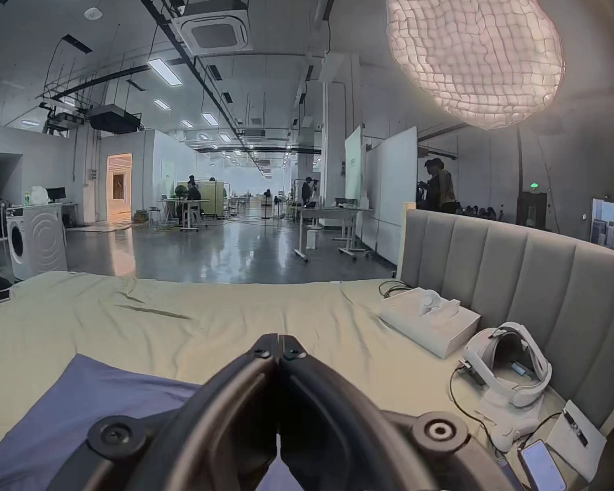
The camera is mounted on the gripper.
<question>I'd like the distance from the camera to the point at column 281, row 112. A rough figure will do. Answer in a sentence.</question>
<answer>The z-distance from the camera to the point at column 281, row 112 is 727 cm.</answer>
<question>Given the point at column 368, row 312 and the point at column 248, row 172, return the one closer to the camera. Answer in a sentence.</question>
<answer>Between the point at column 248, row 172 and the point at column 368, row 312, the nearer to the camera turns out to be the point at column 368, row 312.</answer>
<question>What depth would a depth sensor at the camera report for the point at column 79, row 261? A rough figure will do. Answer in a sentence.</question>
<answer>From where the picture was taken, the point at column 79, row 261 is about 230 cm away.</answer>
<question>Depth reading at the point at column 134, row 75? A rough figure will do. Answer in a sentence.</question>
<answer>In camera coordinates, the point at column 134, row 75 has a depth of 426 cm.</answer>
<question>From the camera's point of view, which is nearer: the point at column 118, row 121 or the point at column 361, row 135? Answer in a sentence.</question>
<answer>From the camera's viewpoint, the closer of the point at column 118, row 121 and the point at column 361, row 135 is the point at column 361, row 135.</answer>
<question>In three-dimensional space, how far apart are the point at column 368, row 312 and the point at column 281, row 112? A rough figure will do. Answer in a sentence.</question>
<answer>The point at column 281, row 112 lies at a distance from the point at column 368, row 312 of about 816 cm.</answer>
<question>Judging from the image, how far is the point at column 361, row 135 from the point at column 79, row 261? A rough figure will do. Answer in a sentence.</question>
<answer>The estimated distance from the point at column 79, row 261 to the point at column 361, row 135 is 498 cm.</answer>
